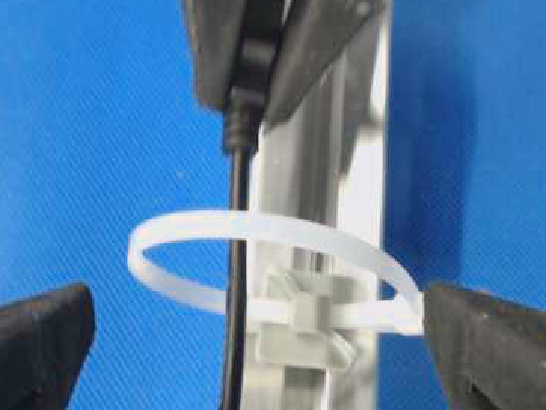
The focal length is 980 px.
<question>How far from the camera would you say the spot at column 400, row 118 is? Use a full sentence.</question>
<answer>In this image, the depth of the spot at column 400, row 118 is roughly 25.7 cm.</answer>
<question>At what distance from the camera does the spot at column 24, row 397 appear? Use a full sentence.</question>
<answer>The range from the camera to the spot at column 24, row 397 is 12.9 cm.</answer>
<question>Looking at this photo, what's the depth of the spot at column 24, row 217? Use a full sentence.</question>
<answer>The distance from the camera to the spot at column 24, row 217 is 24.1 cm.</answer>
<question>Depth to the spot at column 46, row 241, please. Use a full sentence.</question>
<answer>The distance from the camera to the spot at column 46, row 241 comes out to 23.8 cm.</answer>
<question>Estimate how far from the lens the spot at column 97, row 267 is. Use a full sentence.</question>
<answer>In camera coordinates, the spot at column 97, row 267 has a depth of 23.5 cm.</answer>
<question>Estimate the camera's range to the spot at column 196, row 183. Use a full sentence.</question>
<answer>The spot at column 196, row 183 sits 24.7 cm from the camera.</answer>
<question>Measure the spot at column 92, row 47 to the spot at column 400, row 118, straight line. Use a full sentence.</question>
<answer>Going straight from the spot at column 92, row 47 to the spot at column 400, row 118 covers 8.4 cm.</answer>
<question>Checking: how far is the spot at column 24, row 217 from the spot at column 97, row 267? Use a full sentence.</question>
<answer>In the real scene, the spot at column 24, row 217 and the spot at column 97, row 267 are separated by 2.3 cm, point to point.</answer>
